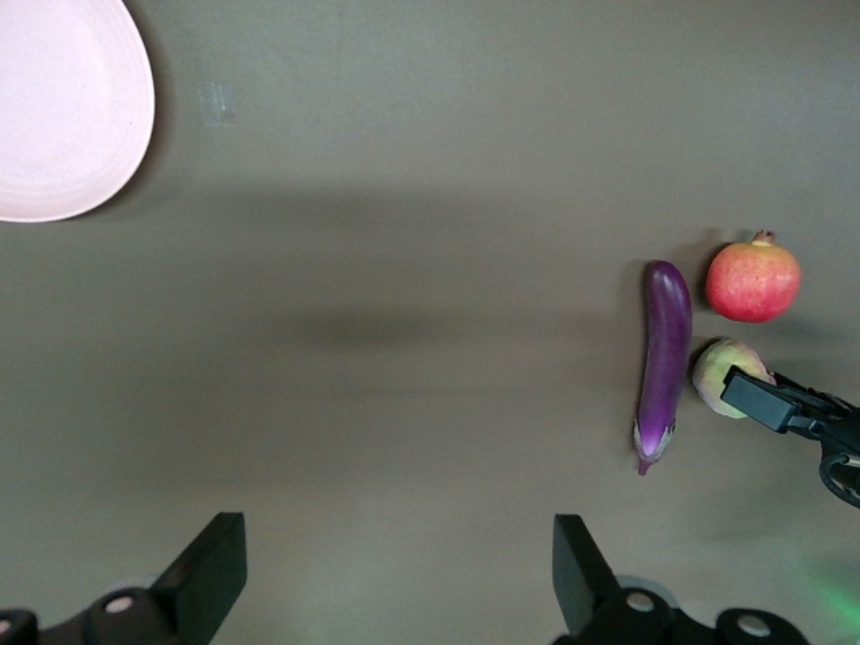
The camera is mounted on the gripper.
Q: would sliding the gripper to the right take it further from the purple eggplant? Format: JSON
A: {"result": false}
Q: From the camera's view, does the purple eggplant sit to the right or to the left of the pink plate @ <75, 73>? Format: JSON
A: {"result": "right"}
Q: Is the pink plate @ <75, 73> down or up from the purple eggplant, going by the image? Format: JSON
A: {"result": "up"}
